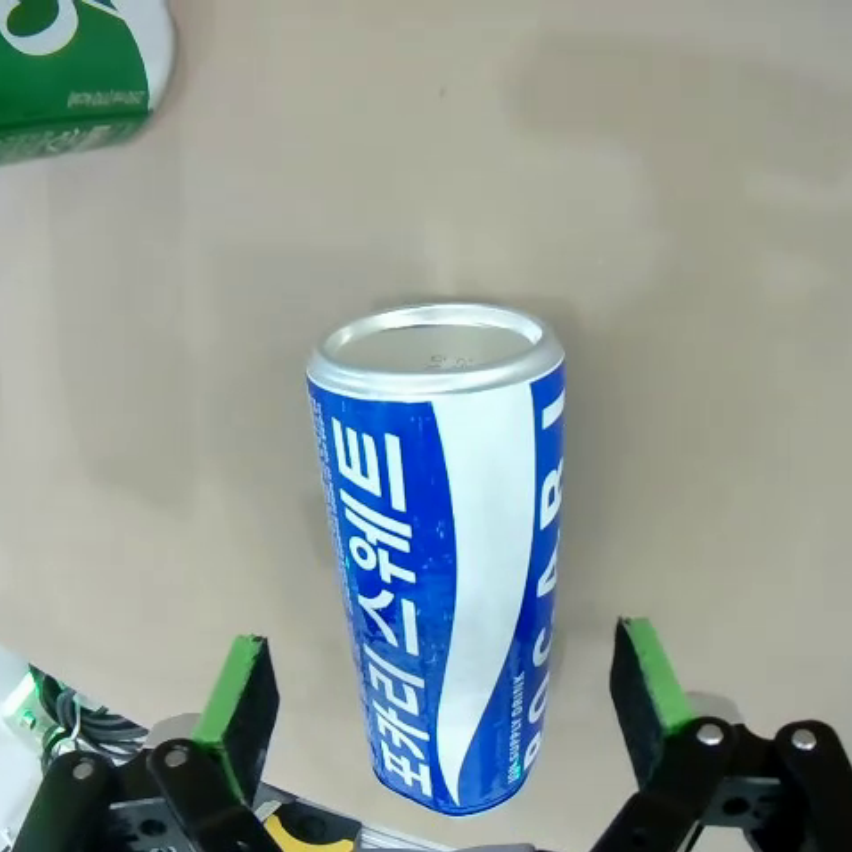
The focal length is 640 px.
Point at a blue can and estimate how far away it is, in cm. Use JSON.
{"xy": [437, 400], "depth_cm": 10.8}
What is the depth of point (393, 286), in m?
0.154
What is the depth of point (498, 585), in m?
0.126
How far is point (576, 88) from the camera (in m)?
0.121
